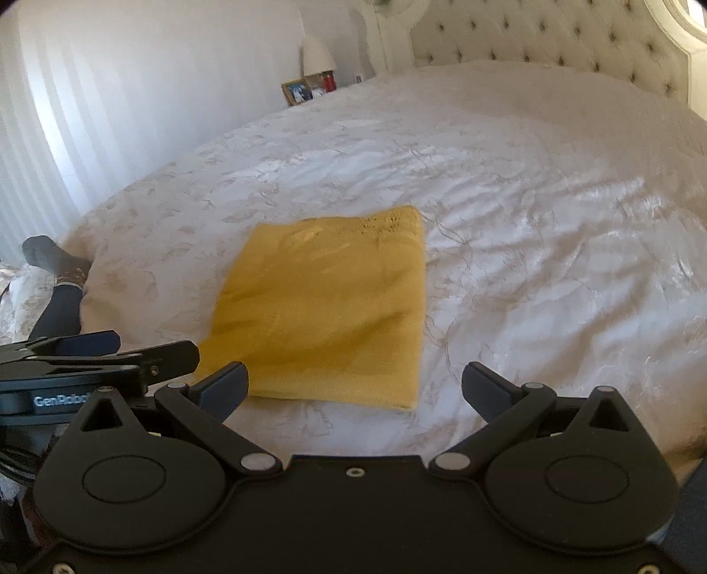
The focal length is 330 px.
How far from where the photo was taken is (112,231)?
0.525m

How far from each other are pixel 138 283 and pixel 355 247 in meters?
0.284

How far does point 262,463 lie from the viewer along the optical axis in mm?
56

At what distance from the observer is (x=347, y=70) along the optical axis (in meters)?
1.492

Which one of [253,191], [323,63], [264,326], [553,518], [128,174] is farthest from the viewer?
[323,63]

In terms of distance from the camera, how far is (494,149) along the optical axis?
0.482m

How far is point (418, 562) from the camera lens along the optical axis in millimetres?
34

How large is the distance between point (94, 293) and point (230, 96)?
4.645 feet

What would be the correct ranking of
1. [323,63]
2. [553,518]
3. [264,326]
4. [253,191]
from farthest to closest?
[323,63]
[253,191]
[264,326]
[553,518]

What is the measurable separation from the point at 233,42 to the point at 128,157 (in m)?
0.774

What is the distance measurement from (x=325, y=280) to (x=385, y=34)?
1527 millimetres

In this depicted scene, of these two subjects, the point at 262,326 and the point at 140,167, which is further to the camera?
the point at 140,167

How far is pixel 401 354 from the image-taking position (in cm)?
20.9

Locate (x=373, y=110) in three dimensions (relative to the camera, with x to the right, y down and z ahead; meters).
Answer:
(0.038, -0.503, 0.800)

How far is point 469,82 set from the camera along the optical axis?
0.870 meters

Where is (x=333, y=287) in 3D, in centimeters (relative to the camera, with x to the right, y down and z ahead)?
(-2.1, -0.5, 26.6)

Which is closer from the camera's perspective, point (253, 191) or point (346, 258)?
point (346, 258)

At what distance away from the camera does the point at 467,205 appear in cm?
35.9

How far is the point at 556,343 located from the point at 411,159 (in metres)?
0.391

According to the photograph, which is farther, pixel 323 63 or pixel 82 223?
pixel 323 63

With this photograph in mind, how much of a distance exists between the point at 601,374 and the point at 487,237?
0.172 meters

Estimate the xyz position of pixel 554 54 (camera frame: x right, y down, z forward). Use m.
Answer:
(0.718, -0.881, 0.805)

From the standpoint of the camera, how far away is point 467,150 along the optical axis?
490mm
